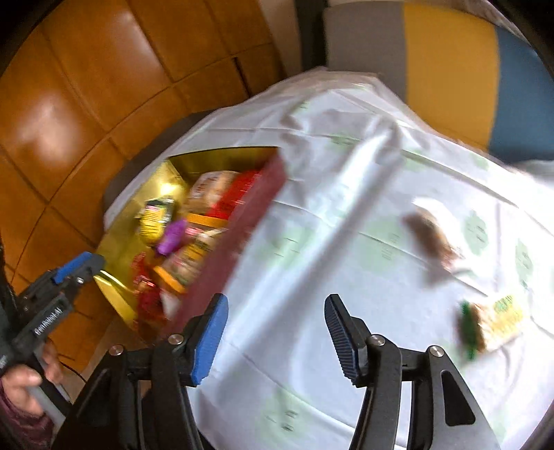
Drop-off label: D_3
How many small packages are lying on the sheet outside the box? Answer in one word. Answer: Two
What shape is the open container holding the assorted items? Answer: A rectangular box
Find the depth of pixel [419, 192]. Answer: That's 8.5 in.
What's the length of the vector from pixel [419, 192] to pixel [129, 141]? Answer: About 39.7 in.
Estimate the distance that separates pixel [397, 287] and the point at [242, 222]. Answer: My estimate is 6.5 in.
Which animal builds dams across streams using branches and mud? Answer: The beaver builds dams from branches and mud.
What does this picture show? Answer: A robot gripper is held over a bed with a patterned sheet, where a box of assorted small items sits on the left and two small packages lie on the right.
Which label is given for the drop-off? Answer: D_3
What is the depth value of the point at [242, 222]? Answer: Estimated at 8.5 in.
